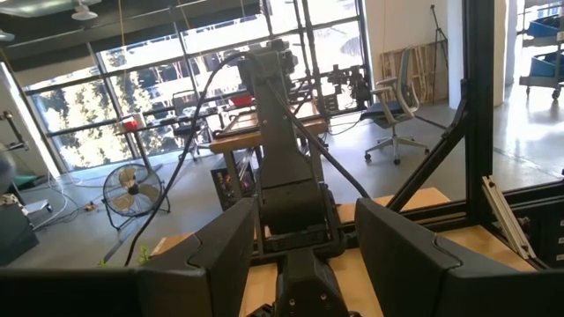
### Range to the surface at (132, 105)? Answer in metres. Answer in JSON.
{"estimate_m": 4.366}

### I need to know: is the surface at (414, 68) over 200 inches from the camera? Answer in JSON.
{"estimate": false}

